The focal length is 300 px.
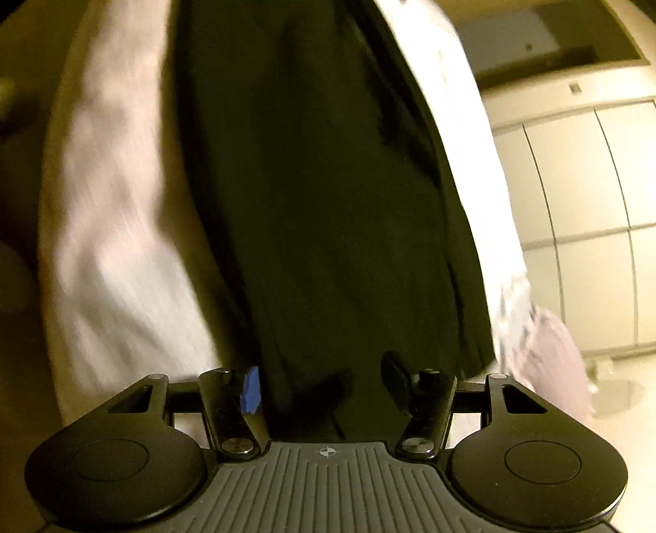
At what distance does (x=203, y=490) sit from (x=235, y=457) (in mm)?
12

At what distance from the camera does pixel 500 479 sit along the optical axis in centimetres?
4.1

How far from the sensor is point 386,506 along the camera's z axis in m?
0.041

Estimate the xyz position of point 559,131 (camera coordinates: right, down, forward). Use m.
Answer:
(1.566, -0.955, 1.319)

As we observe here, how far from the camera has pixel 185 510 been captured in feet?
0.124

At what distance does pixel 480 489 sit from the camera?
0.133 ft

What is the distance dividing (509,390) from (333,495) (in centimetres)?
6.6

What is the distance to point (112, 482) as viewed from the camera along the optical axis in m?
0.038

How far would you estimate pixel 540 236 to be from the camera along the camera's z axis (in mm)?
1545

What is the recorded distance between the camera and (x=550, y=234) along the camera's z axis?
1.493 metres

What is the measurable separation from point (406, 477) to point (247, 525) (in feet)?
0.103

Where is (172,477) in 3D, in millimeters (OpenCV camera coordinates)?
(-28, 39, 44)

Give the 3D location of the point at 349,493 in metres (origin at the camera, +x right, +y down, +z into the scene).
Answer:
(0.006, 0.040, 0.045)

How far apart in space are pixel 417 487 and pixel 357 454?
0.016 m

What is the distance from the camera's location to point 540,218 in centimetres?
152.9

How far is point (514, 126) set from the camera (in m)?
1.542
